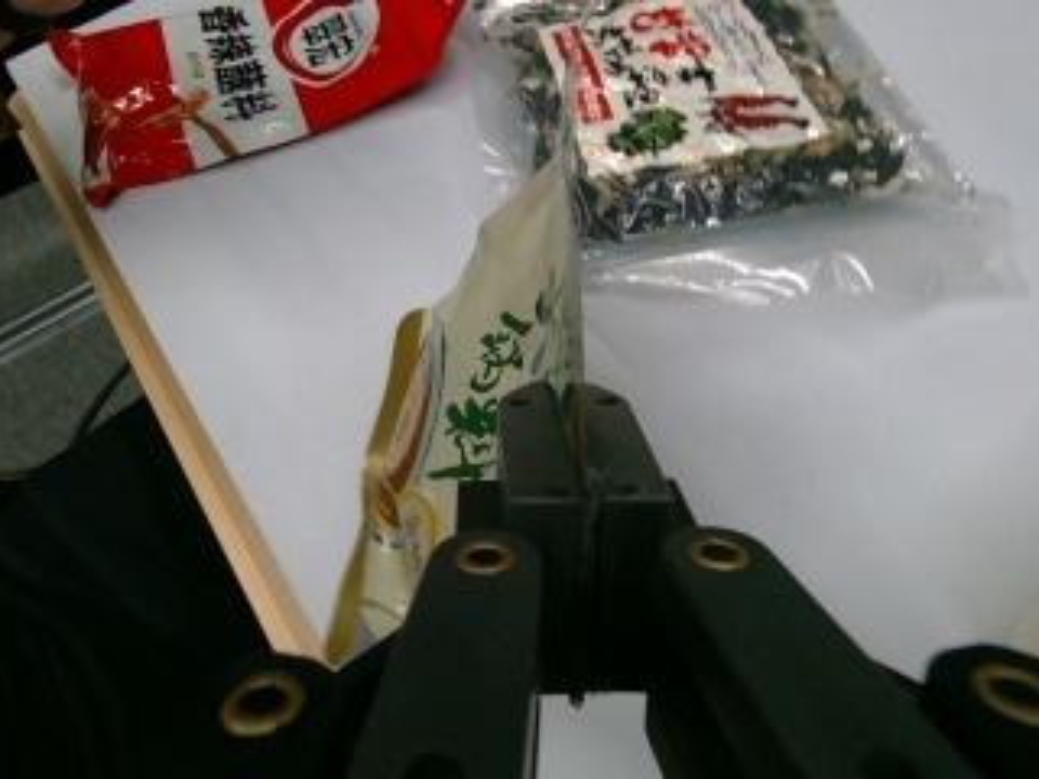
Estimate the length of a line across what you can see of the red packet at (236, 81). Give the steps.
Real span ~ 19.3 cm
Opposite edges: (84, 117), (450, 32)
Span in pixels = sqrt((450 - 84)**2 + (117 - 32)**2) = 376 px
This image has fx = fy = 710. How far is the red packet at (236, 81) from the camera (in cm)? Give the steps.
Distance from the camera = focal length * real span / span in pixels = 710 * 19.3 / 376 = 36.4 cm
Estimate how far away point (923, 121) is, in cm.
29.8
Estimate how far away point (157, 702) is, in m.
0.293
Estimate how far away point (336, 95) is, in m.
0.361
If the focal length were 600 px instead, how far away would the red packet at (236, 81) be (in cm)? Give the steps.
Distance from the camera = focal length * real span / span in pixels = 600 * 19.3 / 376 = 30.8 cm
